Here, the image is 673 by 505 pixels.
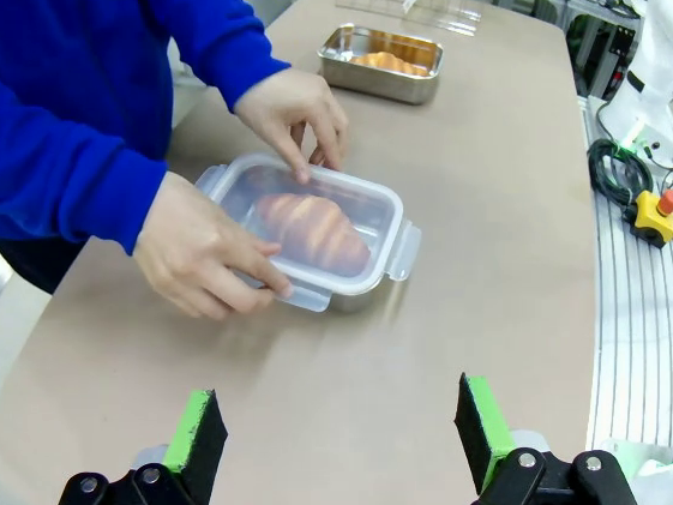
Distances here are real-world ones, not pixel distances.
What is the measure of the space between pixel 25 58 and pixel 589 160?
0.912 metres

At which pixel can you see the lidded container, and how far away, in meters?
(354, 289), 0.383 meters

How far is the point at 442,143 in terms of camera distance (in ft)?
1.914

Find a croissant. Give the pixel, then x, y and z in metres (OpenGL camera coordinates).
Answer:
(312, 227), at (-0.024, 0.025, -0.434)

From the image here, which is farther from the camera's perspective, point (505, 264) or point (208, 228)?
point (505, 264)

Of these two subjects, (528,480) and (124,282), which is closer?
(528,480)

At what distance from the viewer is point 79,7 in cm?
35.3

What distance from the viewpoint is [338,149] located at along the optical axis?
1.486 ft

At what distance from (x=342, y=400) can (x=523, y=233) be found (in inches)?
11.70

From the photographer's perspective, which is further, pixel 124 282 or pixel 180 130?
pixel 180 130

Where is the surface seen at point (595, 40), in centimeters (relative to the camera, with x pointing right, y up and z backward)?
(133.4, 110.5, -178.0)

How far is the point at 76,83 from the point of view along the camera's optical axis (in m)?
0.393

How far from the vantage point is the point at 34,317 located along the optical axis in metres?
1.375

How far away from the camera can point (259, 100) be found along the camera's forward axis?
1.381 ft

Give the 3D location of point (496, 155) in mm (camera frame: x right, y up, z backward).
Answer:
(224, 137, -575)

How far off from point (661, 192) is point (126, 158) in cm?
95.0

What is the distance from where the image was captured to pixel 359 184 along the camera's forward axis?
45.1 cm

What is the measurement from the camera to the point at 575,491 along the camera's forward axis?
82 mm

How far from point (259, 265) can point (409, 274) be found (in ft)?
0.498
